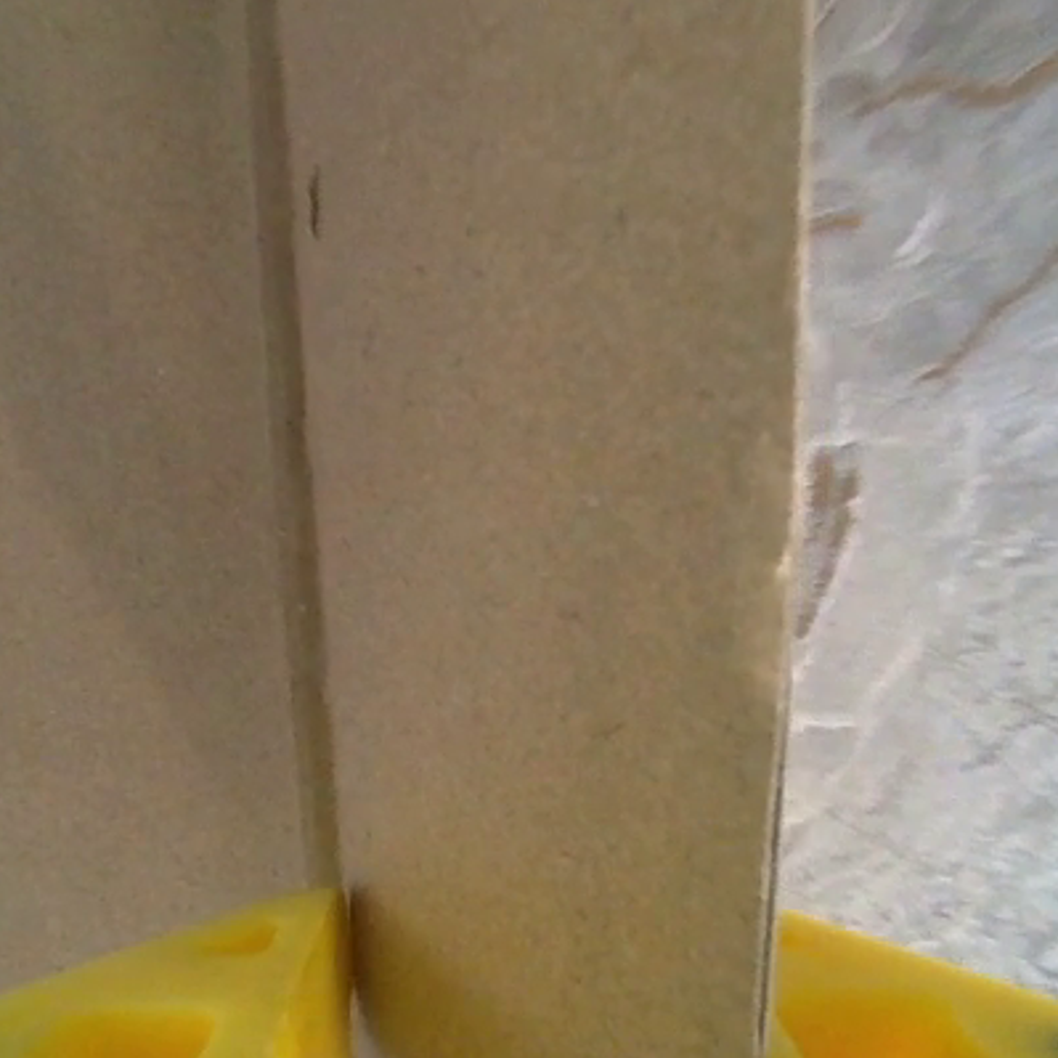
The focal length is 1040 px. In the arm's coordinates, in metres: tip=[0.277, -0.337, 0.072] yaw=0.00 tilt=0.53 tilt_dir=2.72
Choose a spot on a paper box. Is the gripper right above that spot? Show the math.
Paper box: at (544, 444)
Going straight down, the gripper lands at: (491, 942)
Error right in the picture ≈ 0.010 m
Error up in the picture ≈ 0.047 m
Picture right, in the arm's axes = (cos(yaw), sin(yaw)) = (cos(0.00), sin(0.00)) = (1.000, 0.000)
Picture up, in the arm's axes = (-sin(yaw), cos(yaw)) = (0.000, 1.000)
Move = error right × picture right + error up × picture up = 0.010 × (1.000, 0.000) + 0.047 × (0.000, 1.000) = (0.010, 0.047) m
Goal = tip + move = (0.277, -0.337) + (0.010, 0.047) = (0.287, -0.290) m
Distance to move = √(0.010² + 0.047²) = 0.048 m
Lined up (within 0.02 m)? 0.048 ≥ 0.02, so no
